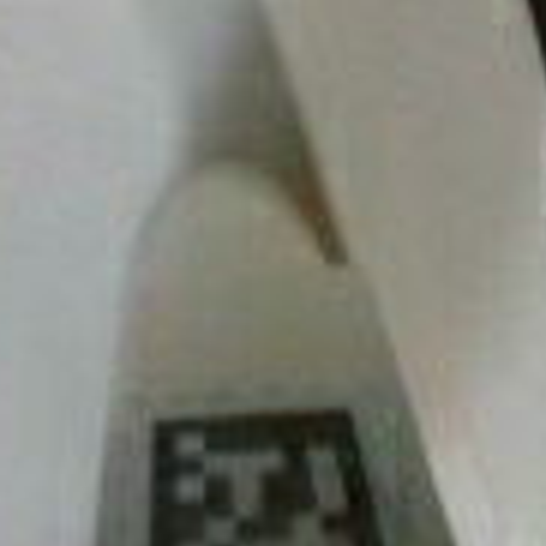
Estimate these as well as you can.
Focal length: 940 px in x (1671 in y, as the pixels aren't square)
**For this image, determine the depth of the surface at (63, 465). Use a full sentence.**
Judging by eye, the surface at (63, 465) is 14.6 cm from the camera.

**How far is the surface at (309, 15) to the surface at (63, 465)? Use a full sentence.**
Going straight from the surface at (309, 15) to the surface at (63, 465) covers 6.0 cm.

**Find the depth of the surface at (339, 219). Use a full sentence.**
From the lens, the surface at (339, 219) is about 12.0 cm away.

